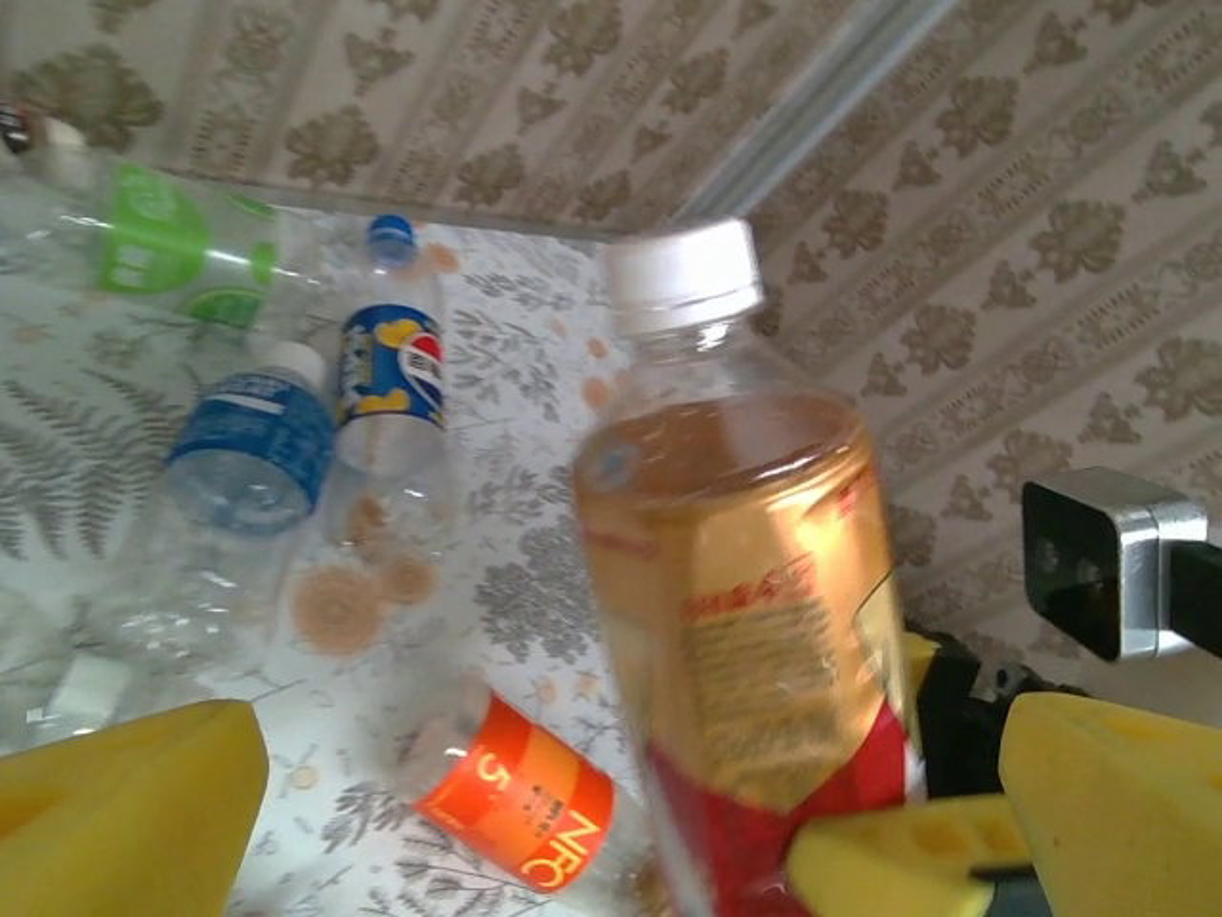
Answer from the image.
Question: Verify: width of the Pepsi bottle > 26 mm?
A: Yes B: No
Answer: A: Yes

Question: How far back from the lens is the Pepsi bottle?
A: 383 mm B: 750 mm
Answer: A: 383 mm

